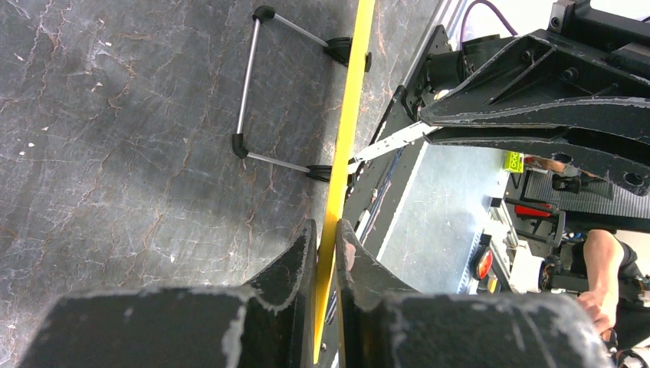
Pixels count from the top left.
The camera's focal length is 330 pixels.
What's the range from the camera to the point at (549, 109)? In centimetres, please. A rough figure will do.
17

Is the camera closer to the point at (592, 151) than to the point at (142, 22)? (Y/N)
Y

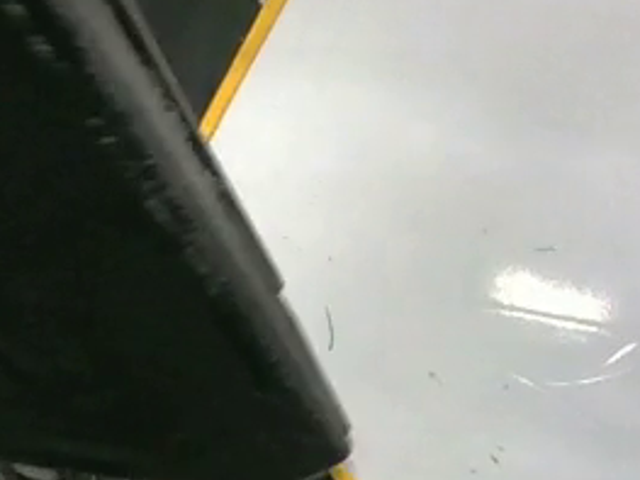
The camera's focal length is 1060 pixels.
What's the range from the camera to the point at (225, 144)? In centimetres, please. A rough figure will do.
34

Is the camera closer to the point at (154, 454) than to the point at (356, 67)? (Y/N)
Y

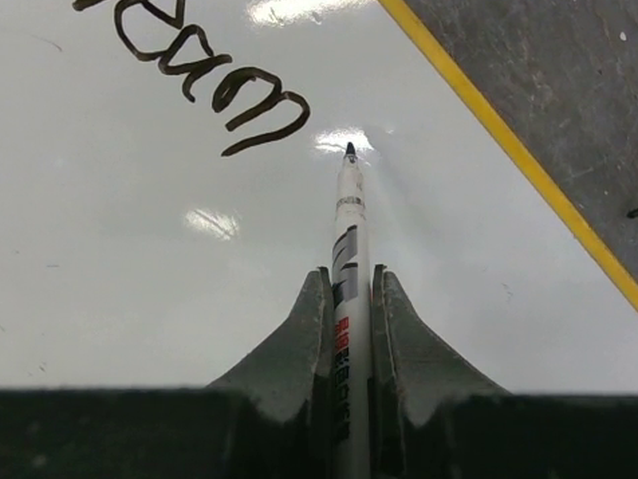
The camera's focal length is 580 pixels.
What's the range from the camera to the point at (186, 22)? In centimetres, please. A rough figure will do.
20

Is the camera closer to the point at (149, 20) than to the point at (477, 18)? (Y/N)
Y

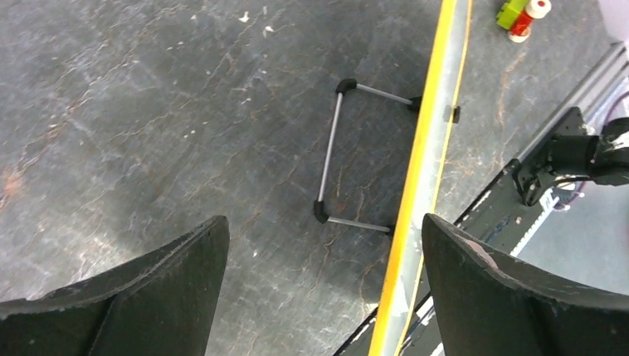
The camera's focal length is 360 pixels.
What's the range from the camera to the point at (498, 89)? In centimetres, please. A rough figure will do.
51

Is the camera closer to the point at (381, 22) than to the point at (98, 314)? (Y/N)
N

